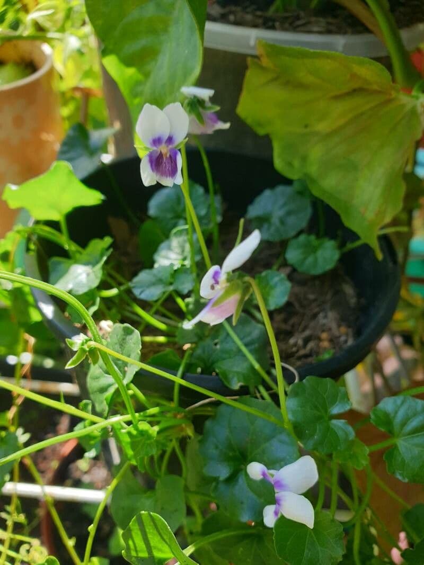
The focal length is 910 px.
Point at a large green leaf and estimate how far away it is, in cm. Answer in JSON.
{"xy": [241, 450], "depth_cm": 31.8}
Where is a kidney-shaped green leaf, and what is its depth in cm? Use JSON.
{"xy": [319, 414], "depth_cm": 30.4}
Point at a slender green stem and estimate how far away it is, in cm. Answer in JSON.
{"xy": [187, 384], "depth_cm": 30.7}
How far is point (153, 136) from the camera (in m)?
0.296
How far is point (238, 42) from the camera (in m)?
0.396
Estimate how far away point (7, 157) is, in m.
0.460
